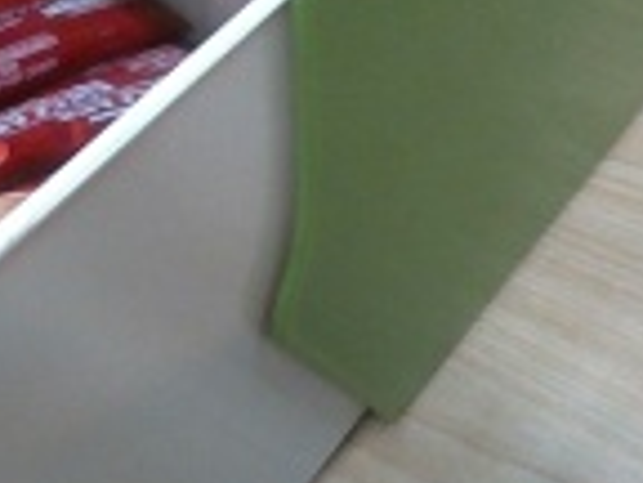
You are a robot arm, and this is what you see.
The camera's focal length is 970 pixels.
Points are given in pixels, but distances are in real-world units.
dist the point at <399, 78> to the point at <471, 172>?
About 4.3 cm.
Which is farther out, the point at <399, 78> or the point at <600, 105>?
The point at <600, 105>.
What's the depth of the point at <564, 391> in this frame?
About 20.7 cm.
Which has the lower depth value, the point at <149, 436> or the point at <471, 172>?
The point at <149, 436>.
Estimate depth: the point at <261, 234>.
About 12.3 cm.
